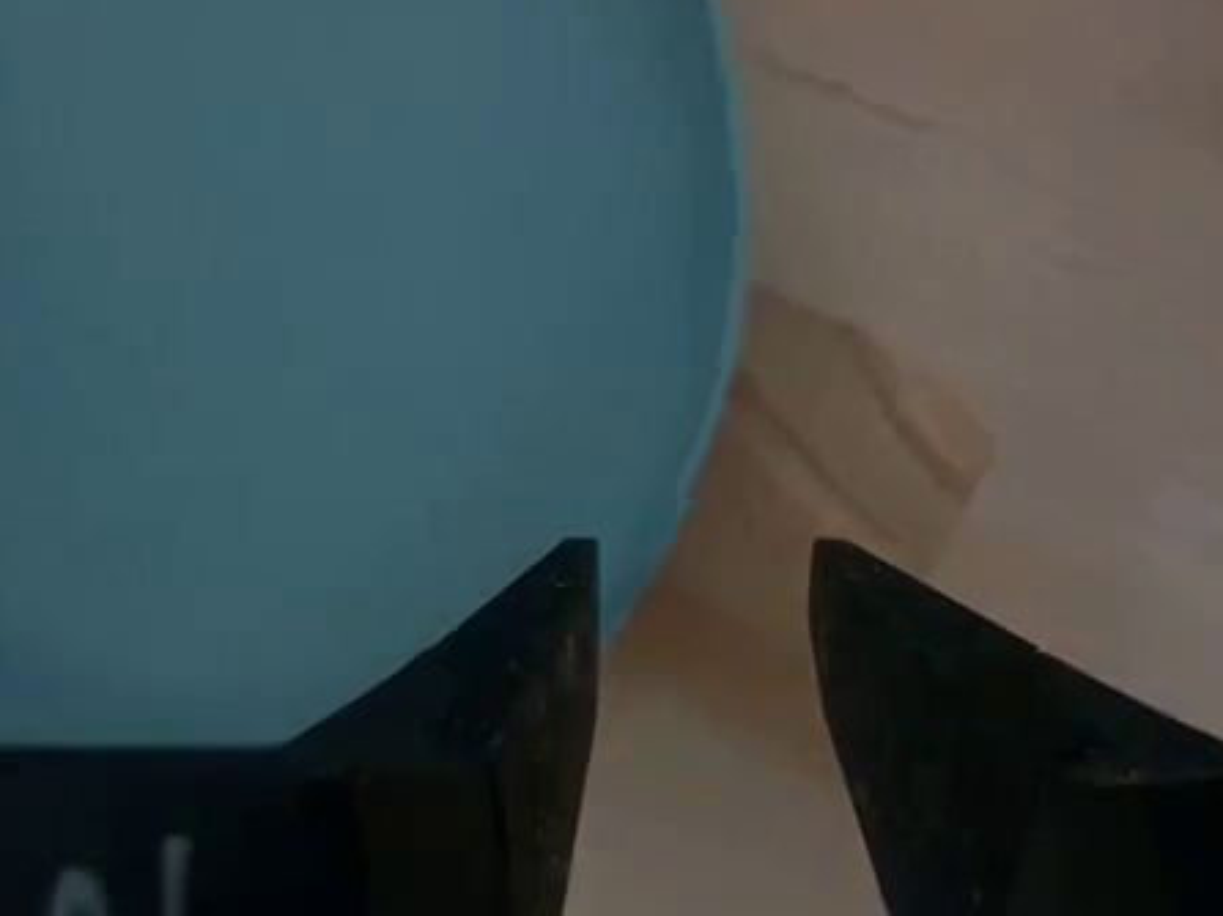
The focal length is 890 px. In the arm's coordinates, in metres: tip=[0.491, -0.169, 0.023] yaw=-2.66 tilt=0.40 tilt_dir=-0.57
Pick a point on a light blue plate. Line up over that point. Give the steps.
Light blue plate: at (245, 204)
Going straight down, the gripper lands at: (737, 564)
Offset right in the image: about -0.072 m
Offset up in the image: about 0.053 m
Image right, in the arm's axes = (cos(yaw), sin(yaw)) = (cos(-2.66), sin(-2.66)) = (-0.886, -0.463)
Image up, in the arm's axes = (-sin(yaw), cos(yaw)) = (0.463, -0.886)
Move = offset right * image right + offset up * image up = -0.072 * (-0.886, -0.463) + 0.053 * (0.463, -0.886) = (0.088, -0.014) m
New position = tip + move = (0.491, -0.169) + (0.088, -0.014) = (0.579, -0.183) m
Length of the move = sqrt(0.088^2 + (-0.014)^2) = 0.089 m
Lined up before the move (within 0.02 m)? 0.089 >= 0.02, so no
